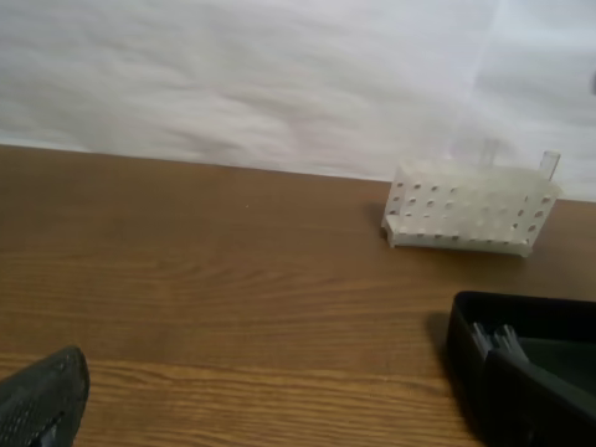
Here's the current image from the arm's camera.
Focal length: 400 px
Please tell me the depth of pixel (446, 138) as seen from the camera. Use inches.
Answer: Estimated at 24.5 in.
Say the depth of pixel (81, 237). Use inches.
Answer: About 16.3 in from the camera.
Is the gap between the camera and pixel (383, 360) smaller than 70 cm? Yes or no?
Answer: Yes
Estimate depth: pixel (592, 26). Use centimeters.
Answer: About 55.0 cm from the camera.
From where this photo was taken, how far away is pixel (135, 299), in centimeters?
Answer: Somewhere near 34.8 cm.
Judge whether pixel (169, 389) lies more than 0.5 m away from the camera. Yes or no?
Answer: No
